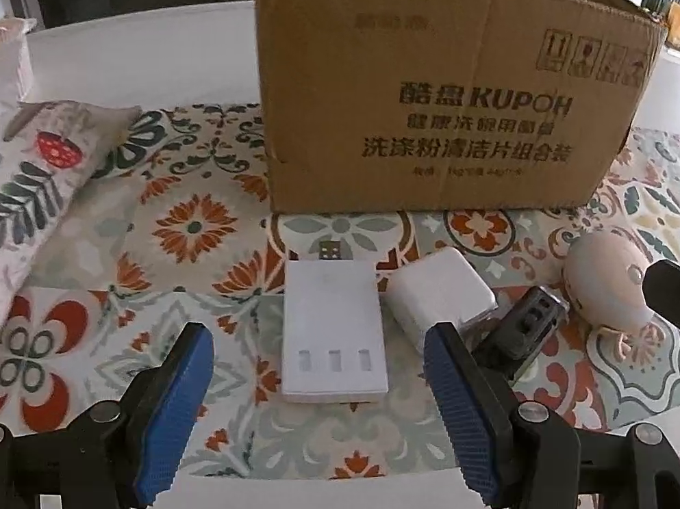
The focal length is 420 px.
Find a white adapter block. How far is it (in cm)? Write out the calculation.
Pixel: (440, 296)
Edges: (402, 330), (481, 277)
Span in pixels = √((481 − 402)² + (330 − 277)²) = 95 px
Real span ≈ 4.7 cm
Depth = focal length × real span / span in pixels = 420 × 4.7 / 95 = 20.8 cm
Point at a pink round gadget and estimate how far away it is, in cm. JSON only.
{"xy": [608, 282], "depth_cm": 19.2}
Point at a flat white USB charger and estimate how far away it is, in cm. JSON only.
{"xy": [334, 334], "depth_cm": 19.3}
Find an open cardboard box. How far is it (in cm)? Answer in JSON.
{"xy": [447, 101], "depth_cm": 19.7}
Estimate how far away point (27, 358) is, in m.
0.189
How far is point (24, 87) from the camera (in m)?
0.375
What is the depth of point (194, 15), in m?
0.509
